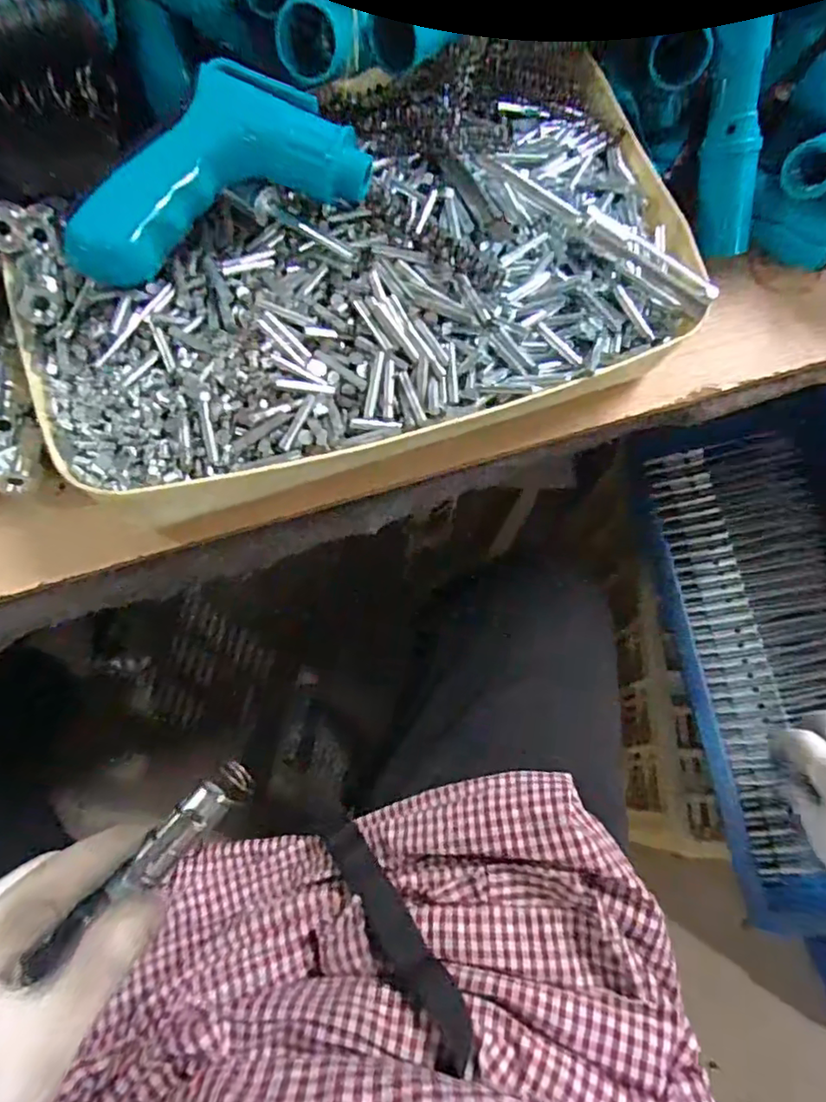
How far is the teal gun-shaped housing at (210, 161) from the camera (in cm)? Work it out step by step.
Edges: (62, 246), (356, 136)
True span ~ 15.4 cm
Span in the image = sqrt((356 - 62)**2 + (246 - 136)**2) = 314 px
Focal length ~ 600 px
Depth = focal length * true span / span in the image = 600 * 15.4 / 314 = 29.4 cm
